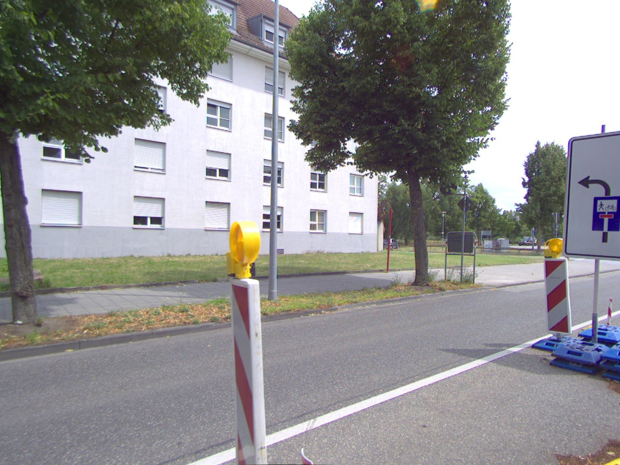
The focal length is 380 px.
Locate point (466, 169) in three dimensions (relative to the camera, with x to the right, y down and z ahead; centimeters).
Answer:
(486, -190, 1218)

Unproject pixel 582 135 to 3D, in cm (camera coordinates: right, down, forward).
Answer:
(379, -130, 556)

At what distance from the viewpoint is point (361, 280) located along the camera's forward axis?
12.3m

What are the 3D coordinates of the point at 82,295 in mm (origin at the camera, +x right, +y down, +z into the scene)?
(-4980, 1333, 8073)

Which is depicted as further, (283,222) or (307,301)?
(283,222)

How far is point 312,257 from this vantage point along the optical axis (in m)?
19.1

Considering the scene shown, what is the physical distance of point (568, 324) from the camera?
7160 mm

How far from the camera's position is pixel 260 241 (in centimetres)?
2290

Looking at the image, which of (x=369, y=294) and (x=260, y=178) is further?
(x=260, y=178)

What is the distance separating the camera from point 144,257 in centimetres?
1593

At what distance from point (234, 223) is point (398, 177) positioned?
10812mm

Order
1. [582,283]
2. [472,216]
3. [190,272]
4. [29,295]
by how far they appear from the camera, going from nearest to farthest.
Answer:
1. [29,295]
2. [190,272]
3. [582,283]
4. [472,216]

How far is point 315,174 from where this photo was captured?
85.1ft

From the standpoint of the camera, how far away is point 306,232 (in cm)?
2535

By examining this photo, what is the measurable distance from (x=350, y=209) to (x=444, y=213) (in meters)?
35.8

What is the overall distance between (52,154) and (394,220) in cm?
5379

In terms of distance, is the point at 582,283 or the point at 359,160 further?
the point at 582,283

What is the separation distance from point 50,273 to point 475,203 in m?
72.7

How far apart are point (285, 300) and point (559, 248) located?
506 cm

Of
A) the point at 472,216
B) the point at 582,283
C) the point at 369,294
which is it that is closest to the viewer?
the point at 369,294

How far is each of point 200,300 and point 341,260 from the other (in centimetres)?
1050

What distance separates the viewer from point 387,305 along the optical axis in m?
8.72

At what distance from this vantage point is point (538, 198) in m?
44.0
